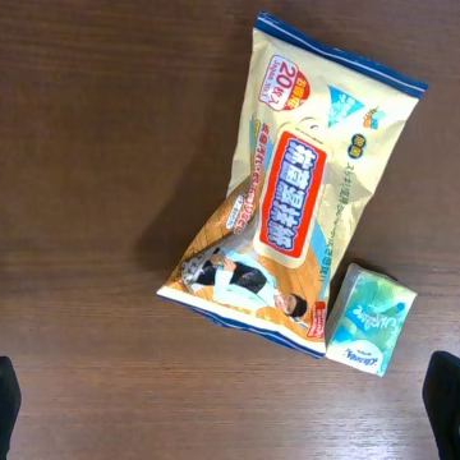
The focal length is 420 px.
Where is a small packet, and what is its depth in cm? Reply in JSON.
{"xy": [372, 306], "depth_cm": 31.6}
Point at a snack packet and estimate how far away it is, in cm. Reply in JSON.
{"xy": [330, 104], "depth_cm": 30.0}
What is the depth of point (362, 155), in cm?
31.7
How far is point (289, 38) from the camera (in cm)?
29.4
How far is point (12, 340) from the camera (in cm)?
32.7
